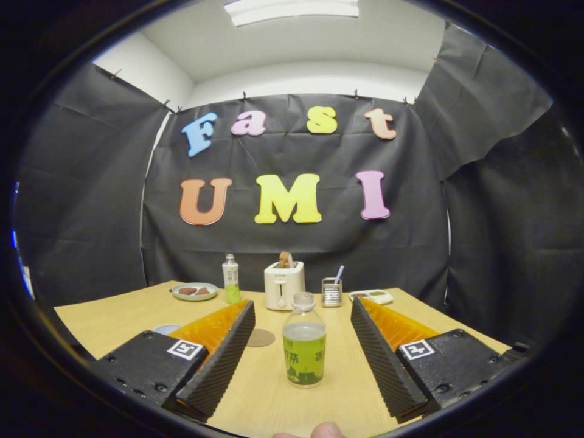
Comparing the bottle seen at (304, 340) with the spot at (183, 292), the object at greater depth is the spot at (183, 292).
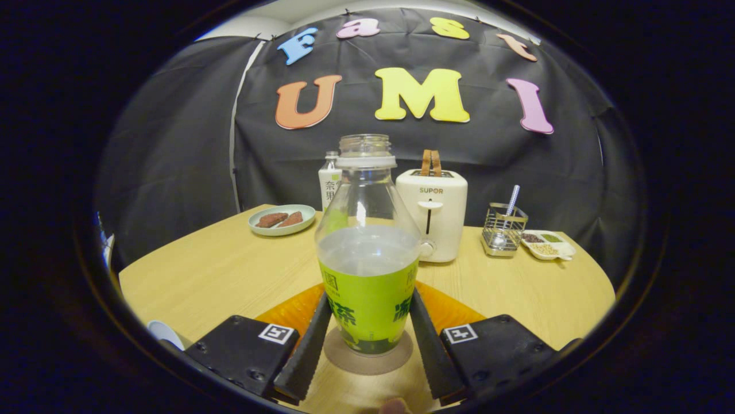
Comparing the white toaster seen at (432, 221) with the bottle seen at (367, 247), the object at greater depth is the white toaster.
